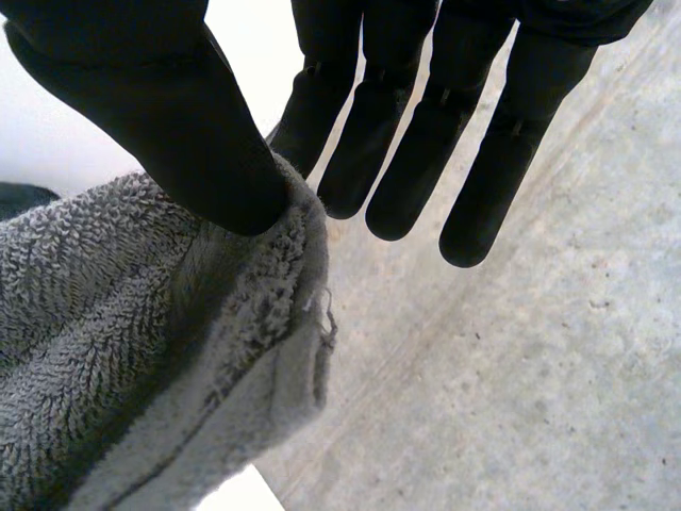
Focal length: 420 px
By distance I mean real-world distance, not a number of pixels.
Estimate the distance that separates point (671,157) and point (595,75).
about 0.191 metres
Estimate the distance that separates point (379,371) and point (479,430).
about 0.178 metres
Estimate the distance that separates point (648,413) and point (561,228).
about 0.308 metres
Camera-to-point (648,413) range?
about 0.624 metres
